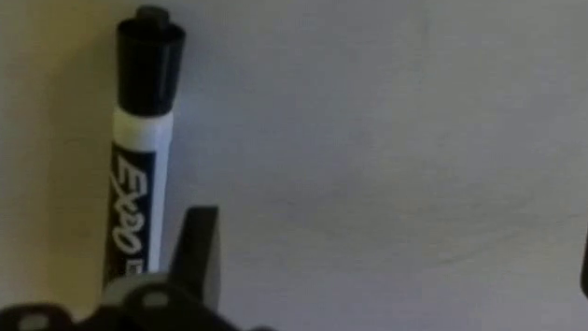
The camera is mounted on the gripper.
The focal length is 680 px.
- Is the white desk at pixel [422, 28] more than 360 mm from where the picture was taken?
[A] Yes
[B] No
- [B] No
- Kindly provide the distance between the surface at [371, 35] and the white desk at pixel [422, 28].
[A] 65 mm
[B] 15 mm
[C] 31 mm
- [B] 15 mm
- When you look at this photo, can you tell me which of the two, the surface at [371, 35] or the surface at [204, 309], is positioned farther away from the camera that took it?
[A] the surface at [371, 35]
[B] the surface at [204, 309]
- [A] the surface at [371, 35]
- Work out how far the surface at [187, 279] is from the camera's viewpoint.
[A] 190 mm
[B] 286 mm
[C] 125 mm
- [C] 125 mm
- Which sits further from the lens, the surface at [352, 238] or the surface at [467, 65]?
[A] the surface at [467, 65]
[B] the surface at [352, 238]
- [B] the surface at [352, 238]
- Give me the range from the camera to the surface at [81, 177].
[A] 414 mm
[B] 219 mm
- [B] 219 mm
